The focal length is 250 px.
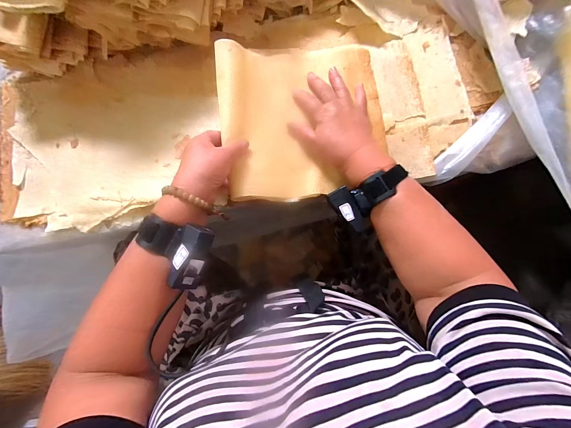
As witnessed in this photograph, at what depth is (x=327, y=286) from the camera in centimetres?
44.7

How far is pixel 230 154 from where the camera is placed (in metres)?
0.331

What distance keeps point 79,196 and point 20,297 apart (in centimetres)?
30.6

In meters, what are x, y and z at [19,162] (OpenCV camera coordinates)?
(-0.458, -0.090, 0.429)

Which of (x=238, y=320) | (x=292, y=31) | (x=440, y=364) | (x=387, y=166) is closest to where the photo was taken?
(x=440, y=364)

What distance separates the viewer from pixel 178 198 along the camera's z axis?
0.935 feet

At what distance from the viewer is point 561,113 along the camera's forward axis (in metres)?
0.346

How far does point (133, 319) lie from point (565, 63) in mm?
637

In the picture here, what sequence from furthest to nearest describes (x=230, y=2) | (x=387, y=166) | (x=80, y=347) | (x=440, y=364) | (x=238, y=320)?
(x=230, y=2)
(x=238, y=320)
(x=387, y=166)
(x=80, y=347)
(x=440, y=364)

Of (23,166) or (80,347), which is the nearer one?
(80,347)

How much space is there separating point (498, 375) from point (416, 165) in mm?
307

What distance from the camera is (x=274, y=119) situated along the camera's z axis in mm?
398

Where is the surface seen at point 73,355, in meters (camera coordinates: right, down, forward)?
(-0.210, 0.141, 0.247)

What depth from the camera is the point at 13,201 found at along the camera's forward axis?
0.419 m

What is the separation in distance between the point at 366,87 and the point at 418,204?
23.4 centimetres

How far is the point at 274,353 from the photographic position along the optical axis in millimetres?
263

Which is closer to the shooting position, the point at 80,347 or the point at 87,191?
the point at 80,347

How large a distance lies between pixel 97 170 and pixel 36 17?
0.233 metres

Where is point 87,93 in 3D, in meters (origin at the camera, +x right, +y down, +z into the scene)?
(-0.352, -0.215, 0.443)

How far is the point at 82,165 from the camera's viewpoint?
0.417 metres

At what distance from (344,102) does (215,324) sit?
0.408 meters

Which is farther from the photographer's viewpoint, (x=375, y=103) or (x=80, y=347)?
(x=375, y=103)

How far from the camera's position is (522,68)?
14.25 inches
